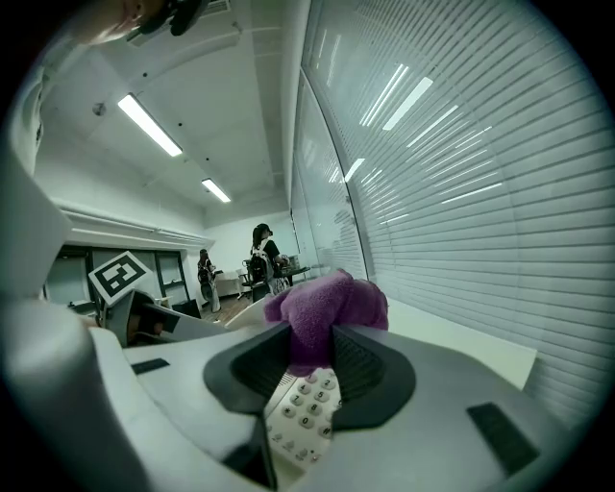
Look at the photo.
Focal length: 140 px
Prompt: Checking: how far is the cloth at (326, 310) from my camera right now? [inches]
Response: roughly 3.9 inches

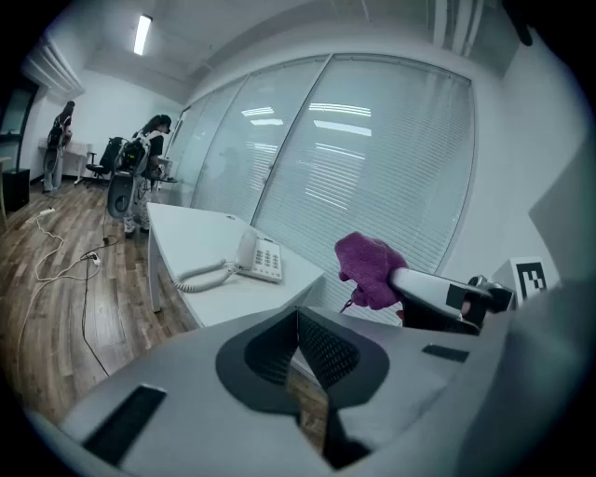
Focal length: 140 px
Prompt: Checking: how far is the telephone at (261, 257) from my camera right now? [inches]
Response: roughly 19.1 inches

